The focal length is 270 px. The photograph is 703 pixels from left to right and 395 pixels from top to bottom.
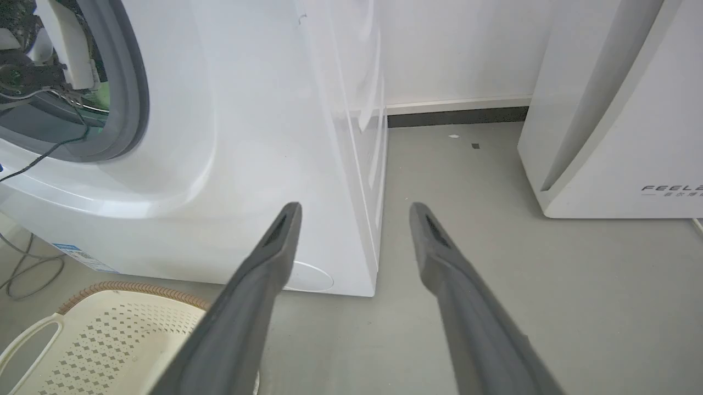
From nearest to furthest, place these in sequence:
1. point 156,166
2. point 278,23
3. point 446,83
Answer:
point 278,23, point 156,166, point 446,83

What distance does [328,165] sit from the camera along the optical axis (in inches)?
9.01

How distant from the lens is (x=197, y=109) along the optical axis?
8.96 inches

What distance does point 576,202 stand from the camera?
0.45 m

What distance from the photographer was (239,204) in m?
0.29

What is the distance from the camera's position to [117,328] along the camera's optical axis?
42.8cm

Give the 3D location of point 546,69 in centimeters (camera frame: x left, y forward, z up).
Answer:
(-33.8, 45.3, 21.3)

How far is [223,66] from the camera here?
0.574ft

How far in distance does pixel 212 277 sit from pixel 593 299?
24.54 inches

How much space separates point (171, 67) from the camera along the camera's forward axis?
0.20 m

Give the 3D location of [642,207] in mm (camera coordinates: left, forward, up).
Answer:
(-489, 427, -23)

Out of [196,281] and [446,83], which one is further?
[446,83]

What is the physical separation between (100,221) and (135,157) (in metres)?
0.17

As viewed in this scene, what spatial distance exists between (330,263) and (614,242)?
1.613 ft

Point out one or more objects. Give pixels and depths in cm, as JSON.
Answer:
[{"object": "white washing machine", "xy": [247, 136], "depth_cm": 21.7}]

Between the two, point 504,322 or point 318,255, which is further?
point 318,255

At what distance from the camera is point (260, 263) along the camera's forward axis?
0.08 metres

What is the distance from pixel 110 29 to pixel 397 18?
54.3 centimetres
